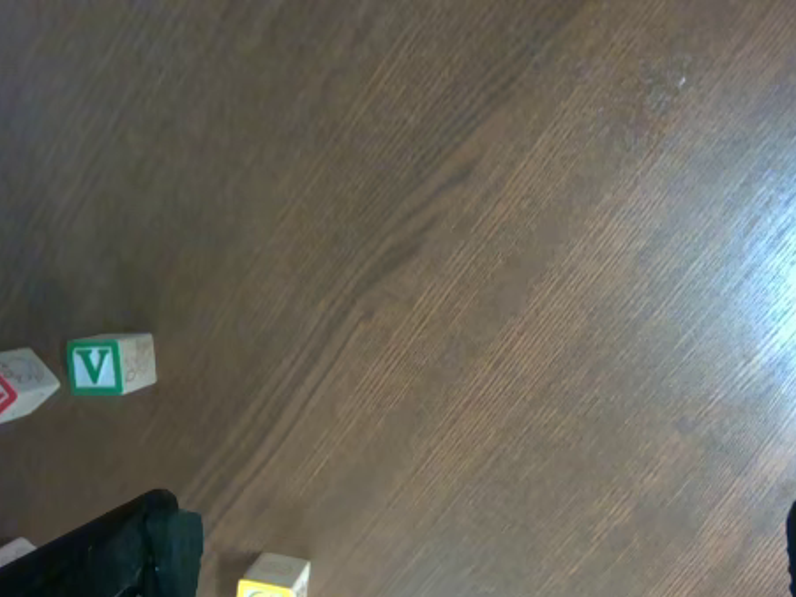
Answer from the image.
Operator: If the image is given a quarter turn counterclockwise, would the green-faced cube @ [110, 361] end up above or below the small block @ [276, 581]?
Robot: below
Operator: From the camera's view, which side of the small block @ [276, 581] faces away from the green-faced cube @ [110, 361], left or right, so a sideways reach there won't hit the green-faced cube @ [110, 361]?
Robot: right
